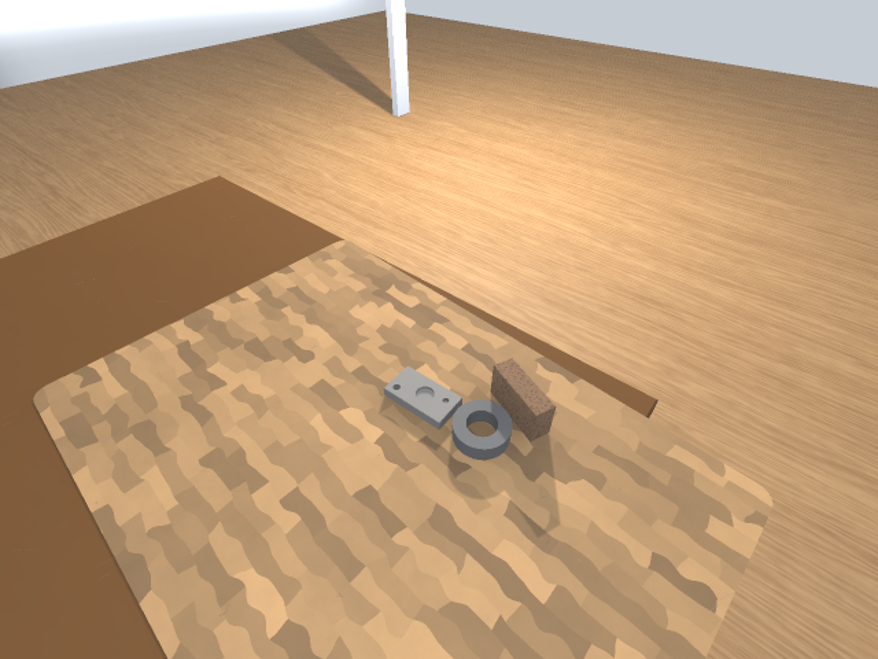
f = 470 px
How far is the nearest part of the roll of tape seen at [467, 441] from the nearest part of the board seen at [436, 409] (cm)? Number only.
0.7
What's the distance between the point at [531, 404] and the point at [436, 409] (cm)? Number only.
9.9
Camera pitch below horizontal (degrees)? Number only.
43
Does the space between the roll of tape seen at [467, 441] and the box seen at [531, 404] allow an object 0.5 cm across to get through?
yes
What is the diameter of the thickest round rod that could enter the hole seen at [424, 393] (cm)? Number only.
2.1
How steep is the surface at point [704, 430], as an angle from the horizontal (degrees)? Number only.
0
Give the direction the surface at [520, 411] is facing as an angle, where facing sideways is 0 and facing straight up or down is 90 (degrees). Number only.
1
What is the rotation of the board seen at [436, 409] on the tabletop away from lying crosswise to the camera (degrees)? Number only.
37
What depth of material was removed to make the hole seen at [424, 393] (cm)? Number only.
0.3
